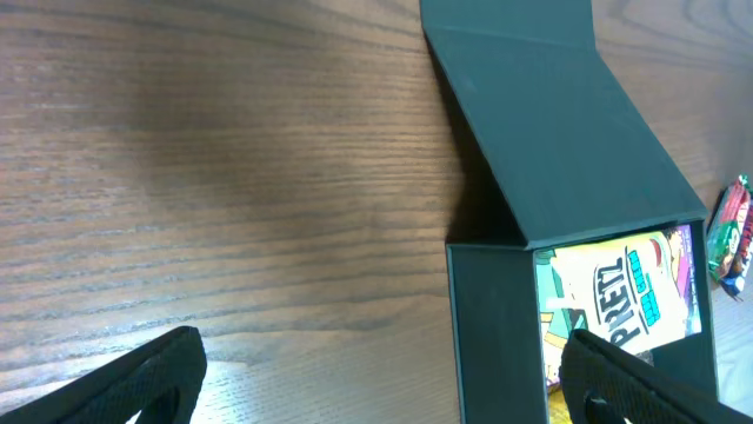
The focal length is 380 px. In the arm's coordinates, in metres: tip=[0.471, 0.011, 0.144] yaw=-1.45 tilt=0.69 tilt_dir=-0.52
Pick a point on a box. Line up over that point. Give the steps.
Box: at (590, 180)
Spot straight below the gripper: (267, 283)
Gap right in the image ≈ 0.200 m
Gap up in the image ≈ 0.069 m
Image right, in the arm's axes = (cos(yaw), sin(yaw)) = (cos(-1.45), sin(-1.45)) = (0.121, -0.993)
Image up, in the arm's axes = (-sin(yaw), cos(yaw)) = (0.993, 0.121)
Move = gap right × image right + gap up × image up = 0.200 × (0.121, -0.993) + 0.069 × (0.993, 0.121) = (0.093, -0.190) m
New position = tip + move = (0.471, 0.011) + (0.093, -0.190) = (0.564, -0.179) m
Length of the move = √(0.093² + (-0.190)²) = 0.212 m
Lined up to begin with (within 0.02 m)? 0.212 ≥ 0.02, so no
